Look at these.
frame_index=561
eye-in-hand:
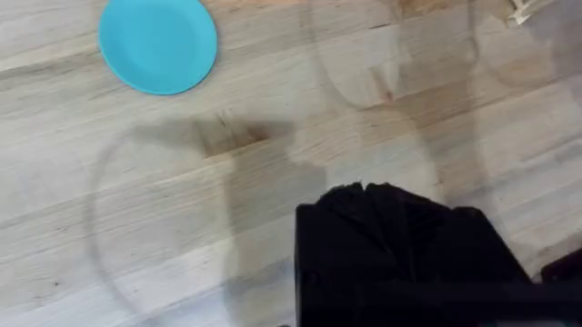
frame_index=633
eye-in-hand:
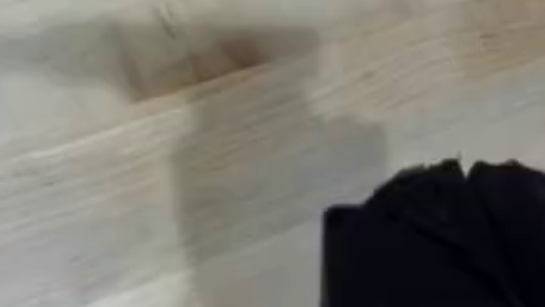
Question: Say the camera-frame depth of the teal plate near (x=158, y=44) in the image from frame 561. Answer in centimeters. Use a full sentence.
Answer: From the lens, the teal plate near (x=158, y=44) in the image from frame 561 is about 34.4 centimetres away.

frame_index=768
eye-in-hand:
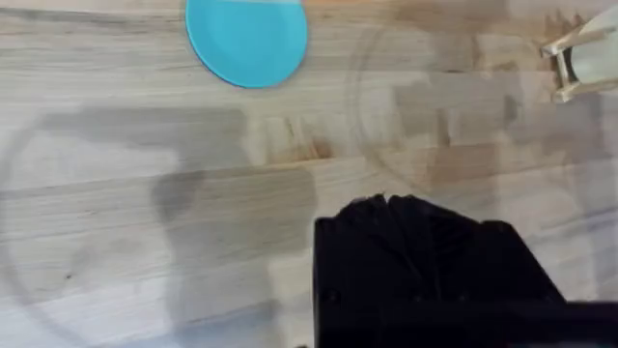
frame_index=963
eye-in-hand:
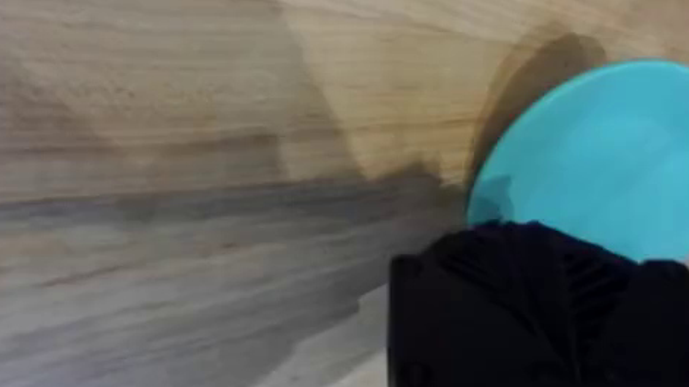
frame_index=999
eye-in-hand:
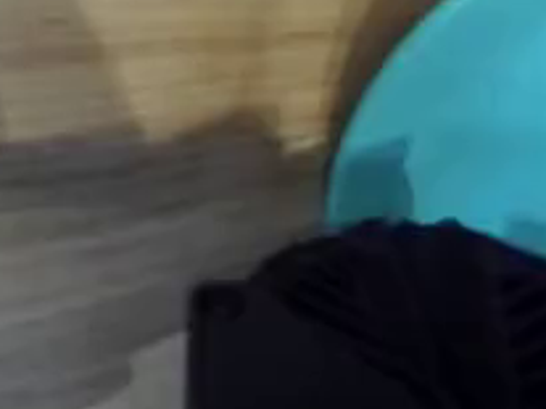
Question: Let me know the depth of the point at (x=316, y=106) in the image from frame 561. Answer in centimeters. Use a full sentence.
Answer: Along the camera's viewing axis, the point at (x=316, y=106) in the image from frame 561 is 38.9 centimetres out.

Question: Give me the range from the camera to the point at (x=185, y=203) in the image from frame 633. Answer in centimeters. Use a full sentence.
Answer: The point at (x=185, y=203) in the image from frame 633 is at a depth of 37.1 centimetres.

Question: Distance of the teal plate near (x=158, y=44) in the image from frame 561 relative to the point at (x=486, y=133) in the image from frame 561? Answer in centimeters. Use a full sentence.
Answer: The distance from the point at (x=486, y=133) in the image from frame 561 to the teal plate near (x=158, y=44) in the image from frame 561 is 42.1 centimetres.

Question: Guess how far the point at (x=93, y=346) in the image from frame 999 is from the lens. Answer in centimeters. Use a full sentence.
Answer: The point at (x=93, y=346) in the image from frame 999 lies at roughly 17.0 centimetres from the camera.

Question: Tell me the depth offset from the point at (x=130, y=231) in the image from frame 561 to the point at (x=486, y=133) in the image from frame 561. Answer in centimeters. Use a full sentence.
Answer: The range offset of the point at (x=486, y=133) in the image from frame 561 beyond the point at (x=130, y=231) in the image from frame 561 is 9.8 centimetres.

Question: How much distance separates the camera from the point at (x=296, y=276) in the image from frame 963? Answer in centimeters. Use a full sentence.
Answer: The point at (x=296, y=276) in the image from frame 963 has a depth from the camera of 16.0 centimetres.

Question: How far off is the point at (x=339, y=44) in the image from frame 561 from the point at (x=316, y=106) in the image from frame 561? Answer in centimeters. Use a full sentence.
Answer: A straight line from the point at (x=316, y=106) in the image from frame 561 to the point at (x=339, y=44) in the image from frame 561 would be 7.9 centimetres long.

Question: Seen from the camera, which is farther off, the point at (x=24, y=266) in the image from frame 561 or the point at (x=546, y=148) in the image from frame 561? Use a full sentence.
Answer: Of the point at (x=24, y=266) in the image from frame 561 and the point at (x=546, y=148) in the image from frame 561, the one with the larger depth is the point at (x=546, y=148) in the image from frame 561.

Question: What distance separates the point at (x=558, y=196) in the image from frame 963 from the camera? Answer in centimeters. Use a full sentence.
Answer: The distance between the camera and the point at (x=558, y=196) in the image from frame 963 comes out to 21.1 centimetres.

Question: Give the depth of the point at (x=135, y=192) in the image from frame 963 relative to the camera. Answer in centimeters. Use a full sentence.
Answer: The point at (x=135, y=192) in the image from frame 963 sits 12.3 centimetres from the camera.

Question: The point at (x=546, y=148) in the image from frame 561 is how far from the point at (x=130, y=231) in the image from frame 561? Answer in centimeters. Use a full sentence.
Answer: The point at (x=546, y=148) in the image from frame 561 lies at a distance from the point at (x=130, y=231) in the image from frame 561 of about 54.9 centimetres.

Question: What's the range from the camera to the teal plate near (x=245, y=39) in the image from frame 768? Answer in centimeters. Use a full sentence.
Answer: The camera is separated from the teal plate near (x=245, y=39) in the image from frame 768 by 33.2 centimetres.

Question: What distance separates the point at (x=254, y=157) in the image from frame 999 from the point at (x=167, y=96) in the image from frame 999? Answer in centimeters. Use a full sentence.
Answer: The distance of the point at (x=254, y=157) in the image from frame 999 from the point at (x=167, y=96) in the image from frame 999 is about 2.7 centimetres.

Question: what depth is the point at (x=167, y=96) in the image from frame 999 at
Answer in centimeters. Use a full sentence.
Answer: The distance from the camera to the point at (x=167, y=96) in the image from frame 999 is 16.1 centimetres.

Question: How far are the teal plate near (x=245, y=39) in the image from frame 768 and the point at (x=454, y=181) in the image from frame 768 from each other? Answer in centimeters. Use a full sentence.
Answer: Going straight from the teal plate near (x=245, y=39) in the image from frame 768 to the point at (x=454, y=181) in the image from frame 768 covers 30.1 centimetres.

